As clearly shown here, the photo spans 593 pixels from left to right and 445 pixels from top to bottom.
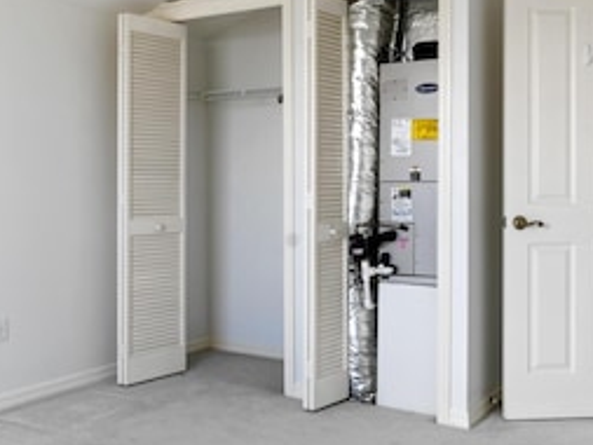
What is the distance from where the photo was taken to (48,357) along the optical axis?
418 centimetres

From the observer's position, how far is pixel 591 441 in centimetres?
357

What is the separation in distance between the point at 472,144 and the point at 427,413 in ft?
4.24

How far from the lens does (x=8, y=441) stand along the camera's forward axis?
136 inches

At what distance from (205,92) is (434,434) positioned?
2720 millimetres

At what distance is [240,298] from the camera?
5309 millimetres

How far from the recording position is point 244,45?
524cm

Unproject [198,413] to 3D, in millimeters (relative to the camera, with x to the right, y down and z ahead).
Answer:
(-480, 909, 3902)

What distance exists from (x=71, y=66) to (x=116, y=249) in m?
1.07

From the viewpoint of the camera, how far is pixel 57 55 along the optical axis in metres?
4.13

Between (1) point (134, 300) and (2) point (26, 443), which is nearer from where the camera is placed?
(2) point (26, 443)

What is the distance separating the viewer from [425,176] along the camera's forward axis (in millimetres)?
4090

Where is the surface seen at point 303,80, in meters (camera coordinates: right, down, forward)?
(0.03, -0.72, 4.05)

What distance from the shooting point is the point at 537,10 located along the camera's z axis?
151 inches

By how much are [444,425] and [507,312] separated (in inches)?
23.9

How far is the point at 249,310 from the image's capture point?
5282mm

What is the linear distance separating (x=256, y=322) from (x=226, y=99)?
1.48 meters

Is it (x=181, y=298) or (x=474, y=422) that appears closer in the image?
(x=474, y=422)

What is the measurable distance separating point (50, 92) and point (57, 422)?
1660 millimetres

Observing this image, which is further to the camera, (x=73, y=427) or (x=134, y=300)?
(x=134, y=300)

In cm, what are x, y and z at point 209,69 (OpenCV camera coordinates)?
(-59, -104, 536)
